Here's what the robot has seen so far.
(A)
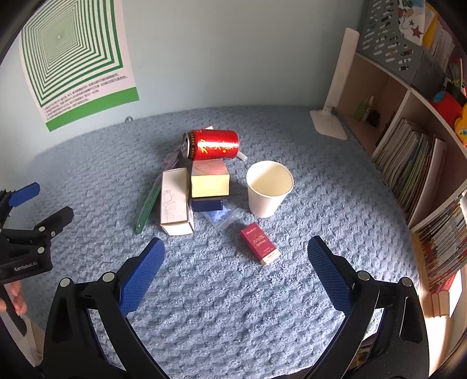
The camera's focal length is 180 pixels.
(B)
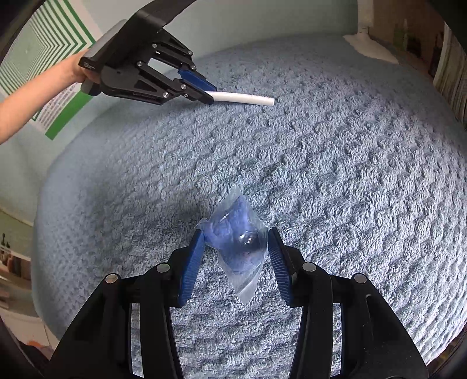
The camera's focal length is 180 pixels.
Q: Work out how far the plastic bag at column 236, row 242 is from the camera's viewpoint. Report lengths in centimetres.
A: around 12.3 cm
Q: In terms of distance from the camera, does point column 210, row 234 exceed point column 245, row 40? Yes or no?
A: no
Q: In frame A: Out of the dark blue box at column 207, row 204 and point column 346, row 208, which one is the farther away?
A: point column 346, row 208
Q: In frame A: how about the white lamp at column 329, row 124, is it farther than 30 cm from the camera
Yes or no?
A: yes
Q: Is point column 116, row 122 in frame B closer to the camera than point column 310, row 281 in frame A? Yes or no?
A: no
